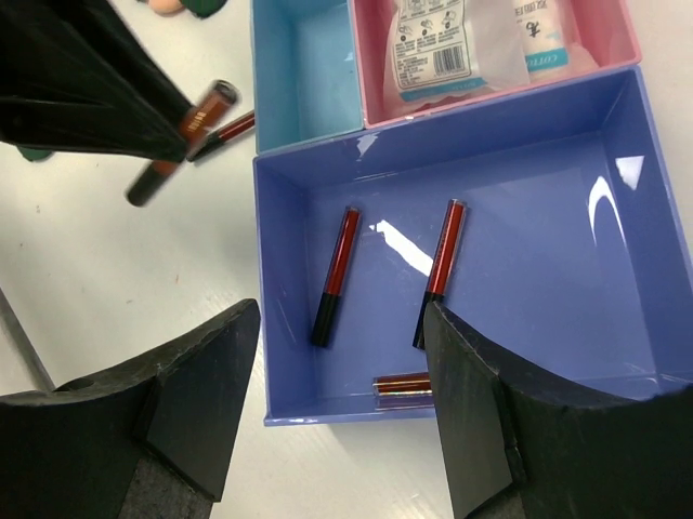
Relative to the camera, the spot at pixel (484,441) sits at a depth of 3in.
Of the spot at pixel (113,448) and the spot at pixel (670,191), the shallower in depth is the spot at pixel (113,448).
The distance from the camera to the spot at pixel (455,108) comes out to 9in.
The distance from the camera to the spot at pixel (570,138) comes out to 11in.
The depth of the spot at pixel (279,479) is 12in.
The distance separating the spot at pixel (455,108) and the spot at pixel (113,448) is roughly 9in.
